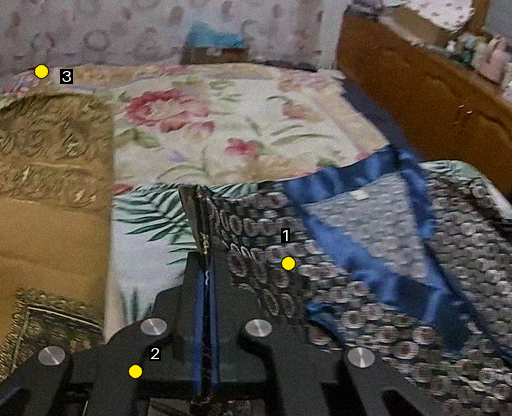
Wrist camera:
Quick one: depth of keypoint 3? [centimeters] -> ~100.4 cm
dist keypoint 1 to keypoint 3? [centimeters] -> ~126.6 cm
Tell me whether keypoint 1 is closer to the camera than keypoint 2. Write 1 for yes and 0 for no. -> 0
